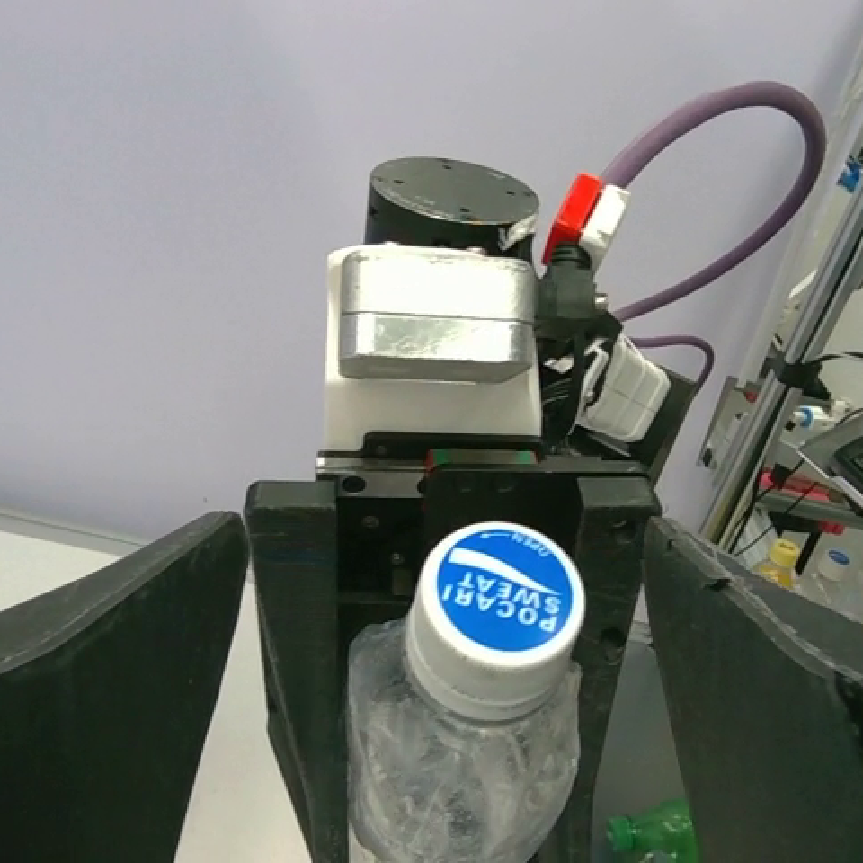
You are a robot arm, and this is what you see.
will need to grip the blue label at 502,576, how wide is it Just about 2.4 cm.
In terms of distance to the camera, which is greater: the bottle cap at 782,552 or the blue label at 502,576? The bottle cap, I'd say.
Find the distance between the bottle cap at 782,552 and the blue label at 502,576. About 77.7 cm apart.
